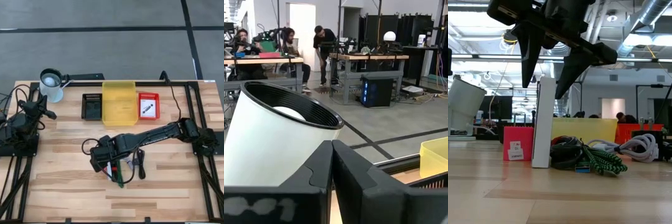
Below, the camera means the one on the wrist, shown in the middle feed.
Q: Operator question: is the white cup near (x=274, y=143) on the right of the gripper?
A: nope
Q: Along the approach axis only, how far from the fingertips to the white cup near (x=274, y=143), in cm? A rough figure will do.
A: 4 centimetres
